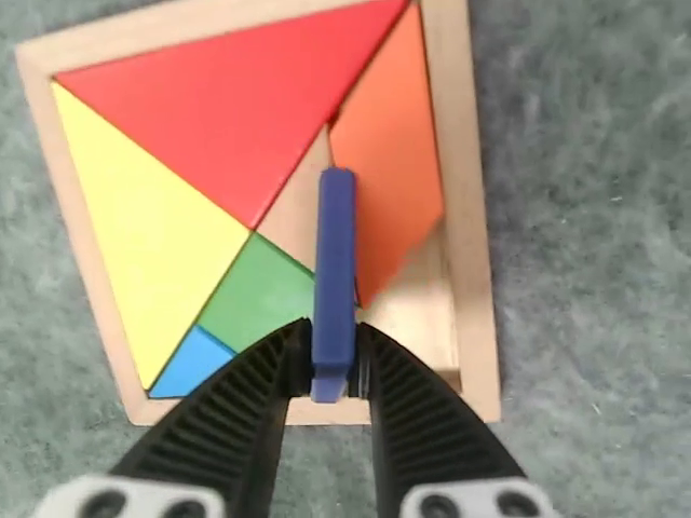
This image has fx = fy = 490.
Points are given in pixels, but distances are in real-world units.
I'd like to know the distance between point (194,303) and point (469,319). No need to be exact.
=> 8 cm.
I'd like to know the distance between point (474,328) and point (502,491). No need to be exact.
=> 5 cm.
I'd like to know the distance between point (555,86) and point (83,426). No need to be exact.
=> 20 cm.
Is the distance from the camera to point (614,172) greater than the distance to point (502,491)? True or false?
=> True.
